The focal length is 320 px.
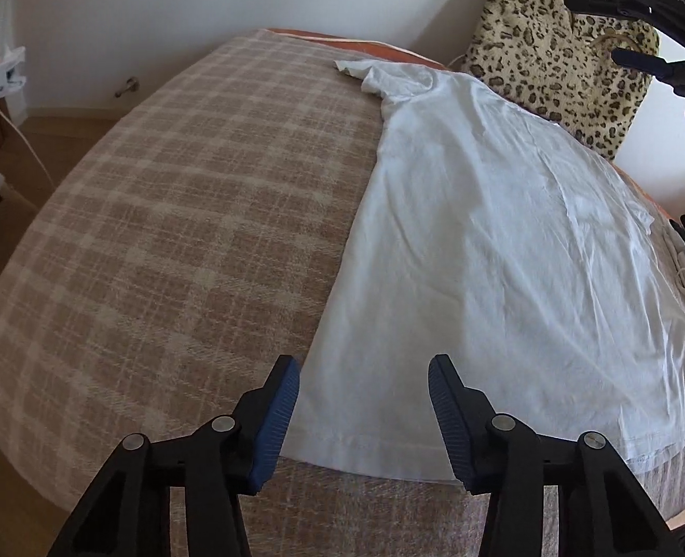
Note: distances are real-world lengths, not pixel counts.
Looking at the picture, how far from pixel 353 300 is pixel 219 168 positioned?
13.7cm

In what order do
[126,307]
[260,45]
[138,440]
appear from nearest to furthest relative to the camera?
[138,440], [126,307], [260,45]

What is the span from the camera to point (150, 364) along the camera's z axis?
0.434 ft

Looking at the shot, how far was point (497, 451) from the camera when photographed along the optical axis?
0.214ft

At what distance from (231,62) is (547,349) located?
1.435ft

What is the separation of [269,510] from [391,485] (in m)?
0.06

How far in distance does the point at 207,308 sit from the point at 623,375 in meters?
0.30

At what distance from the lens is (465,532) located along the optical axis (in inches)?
4.54

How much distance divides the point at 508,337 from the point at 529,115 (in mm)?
426

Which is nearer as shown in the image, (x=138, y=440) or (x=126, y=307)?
(x=138, y=440)

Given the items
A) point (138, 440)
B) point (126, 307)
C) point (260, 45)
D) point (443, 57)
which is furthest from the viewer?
point (443, 57)

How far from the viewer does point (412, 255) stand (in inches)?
7.48

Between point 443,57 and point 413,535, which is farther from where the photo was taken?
point 443,57

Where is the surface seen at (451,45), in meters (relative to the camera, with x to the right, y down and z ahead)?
(0.203, -0.456, 0.478)

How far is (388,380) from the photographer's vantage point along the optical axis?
0.15m

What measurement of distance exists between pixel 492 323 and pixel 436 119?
22.1 cm

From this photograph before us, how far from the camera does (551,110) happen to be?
416 millimetres

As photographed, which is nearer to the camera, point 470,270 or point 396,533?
point 396,533

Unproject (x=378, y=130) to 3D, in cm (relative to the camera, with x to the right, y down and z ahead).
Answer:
(3.1, -13.7, 27.4)

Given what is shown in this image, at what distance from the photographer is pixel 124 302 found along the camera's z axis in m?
0.14

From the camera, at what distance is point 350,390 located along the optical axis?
14.2 centimetres

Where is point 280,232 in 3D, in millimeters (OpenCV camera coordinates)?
(-37, -27, 189)

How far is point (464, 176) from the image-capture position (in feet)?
0.80
